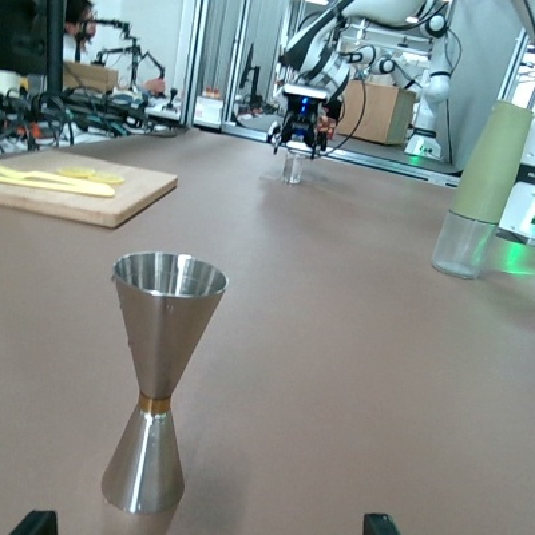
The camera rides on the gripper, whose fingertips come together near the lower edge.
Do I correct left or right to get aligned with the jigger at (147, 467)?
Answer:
left
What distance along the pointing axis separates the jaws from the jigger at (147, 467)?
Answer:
3.2 inches
